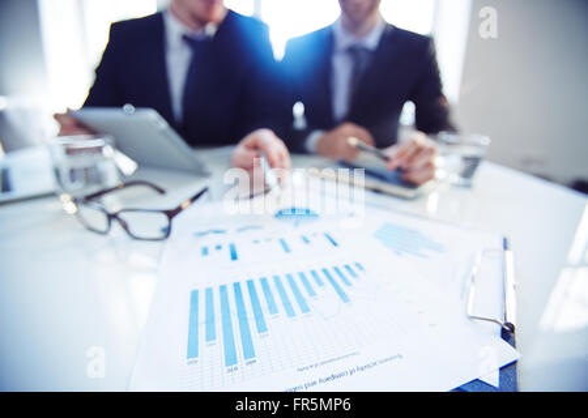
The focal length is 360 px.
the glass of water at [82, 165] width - 8.1 cm
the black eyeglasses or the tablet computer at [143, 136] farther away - the tablet computer
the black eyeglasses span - 14.1 cm
